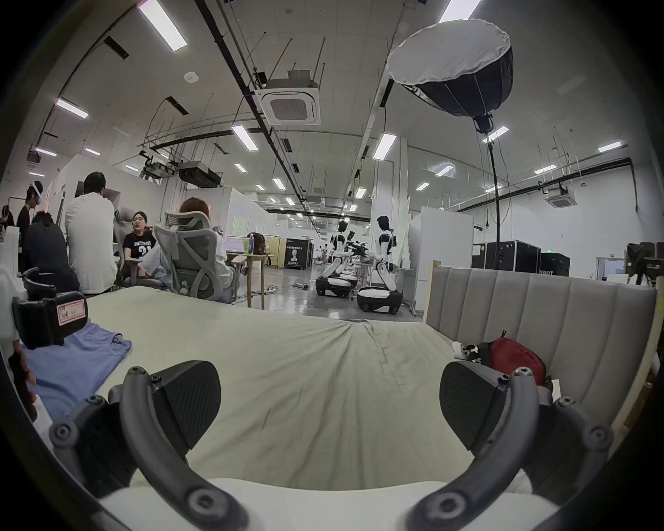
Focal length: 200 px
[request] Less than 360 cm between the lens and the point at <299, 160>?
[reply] no
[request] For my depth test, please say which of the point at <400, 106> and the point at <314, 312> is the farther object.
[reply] The farther one is the point at <400, 106>.
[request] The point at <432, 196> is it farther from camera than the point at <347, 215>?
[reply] no
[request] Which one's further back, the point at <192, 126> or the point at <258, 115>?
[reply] The more distant is the point at <192, 126>.
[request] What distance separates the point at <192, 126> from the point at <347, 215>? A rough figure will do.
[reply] About 685 cm, straight-line.
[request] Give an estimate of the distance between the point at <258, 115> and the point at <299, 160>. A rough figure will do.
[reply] roughly 392 cm
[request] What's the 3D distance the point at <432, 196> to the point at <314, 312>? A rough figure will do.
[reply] I get 623 cm.
